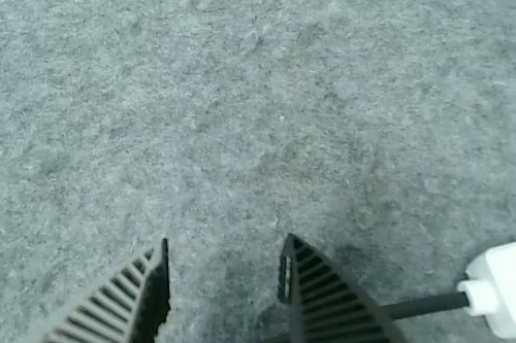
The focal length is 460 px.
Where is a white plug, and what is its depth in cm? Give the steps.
Position in the image: (507, 287)
Edges: (502, 245), (502, 337)
Size in pixels = 337 - 245 = 92 px
Actual size ≈ 3.0 cm
Depth = focal length · actual size / size in pixels = 460 · 3.0 / 92 = 15.0 cm
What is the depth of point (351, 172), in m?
0.20
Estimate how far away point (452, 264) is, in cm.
18.0
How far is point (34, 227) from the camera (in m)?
0.20
